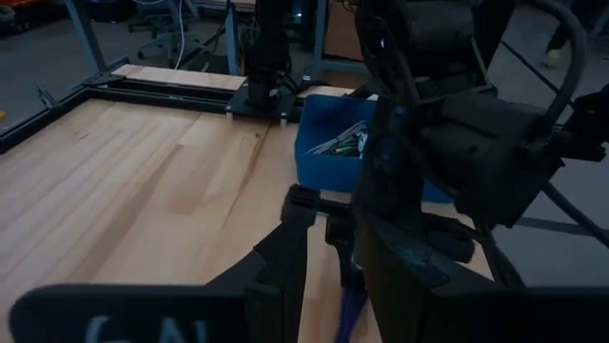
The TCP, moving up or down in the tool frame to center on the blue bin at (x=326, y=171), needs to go 9.1 cm down.
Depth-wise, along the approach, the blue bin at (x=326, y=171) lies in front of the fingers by 31.9 cm.
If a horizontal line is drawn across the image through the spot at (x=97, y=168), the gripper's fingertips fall below it.
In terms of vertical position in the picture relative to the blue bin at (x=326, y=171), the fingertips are further down.
